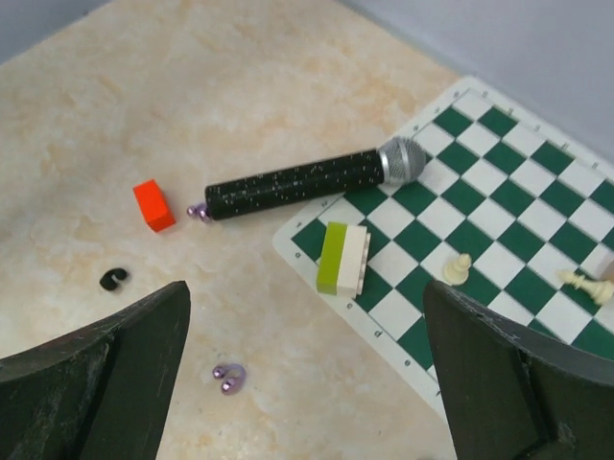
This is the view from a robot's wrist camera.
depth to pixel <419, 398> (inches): 14.3
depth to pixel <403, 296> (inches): 15.8
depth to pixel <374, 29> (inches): 22.6
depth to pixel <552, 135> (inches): 18.6
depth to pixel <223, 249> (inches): 17.3
